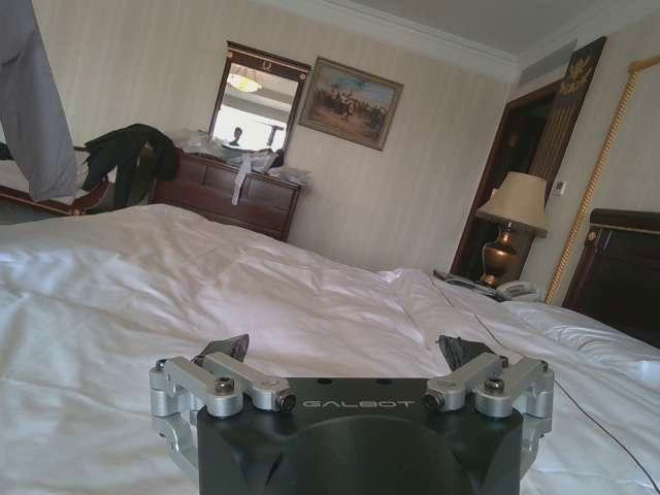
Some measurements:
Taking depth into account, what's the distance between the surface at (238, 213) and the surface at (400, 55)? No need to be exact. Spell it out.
Two hundred two centimetres.

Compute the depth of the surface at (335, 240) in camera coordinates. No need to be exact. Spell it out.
Three hundred eighty-four centimetres.

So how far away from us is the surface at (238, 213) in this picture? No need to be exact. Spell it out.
Three hundred twenty-nine centimetres.

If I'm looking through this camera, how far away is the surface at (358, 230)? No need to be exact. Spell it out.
Three hundred eighty-three centimetres.

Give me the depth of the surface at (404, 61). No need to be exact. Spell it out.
Three hundred sixty centimetres.

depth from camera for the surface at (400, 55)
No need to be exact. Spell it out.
Three hundred fifty-nine centimetres.

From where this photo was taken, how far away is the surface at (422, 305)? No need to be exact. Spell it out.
One hundred twenty centimetres.

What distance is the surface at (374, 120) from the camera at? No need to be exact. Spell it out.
Three hundred sixty-six centimetres.

